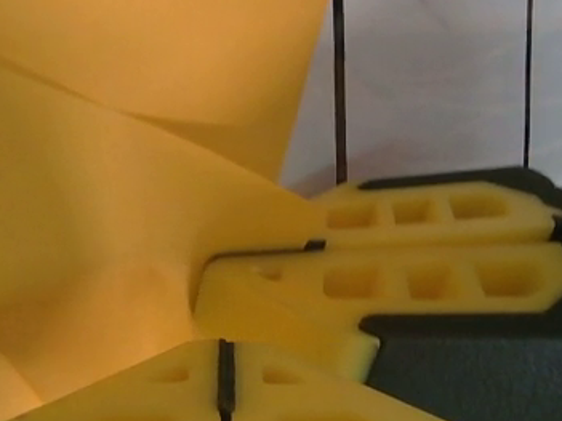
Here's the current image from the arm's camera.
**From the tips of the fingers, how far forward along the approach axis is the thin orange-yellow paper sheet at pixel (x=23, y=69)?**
2.6 cm

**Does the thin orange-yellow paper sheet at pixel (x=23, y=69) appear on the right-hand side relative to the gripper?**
no

